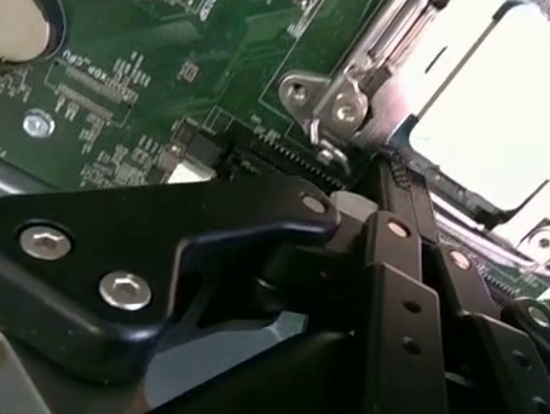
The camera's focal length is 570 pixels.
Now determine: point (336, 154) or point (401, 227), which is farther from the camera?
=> Point (336, 154)
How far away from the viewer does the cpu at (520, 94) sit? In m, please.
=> 0.134 m
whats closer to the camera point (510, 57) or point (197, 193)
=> Point (197, 193)
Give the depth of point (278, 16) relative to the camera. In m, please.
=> 0.140 m
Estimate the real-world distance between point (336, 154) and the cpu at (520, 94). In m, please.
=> 0.049 m
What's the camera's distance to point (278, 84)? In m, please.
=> 0.148 m
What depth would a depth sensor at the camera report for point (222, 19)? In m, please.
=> 0.142 m
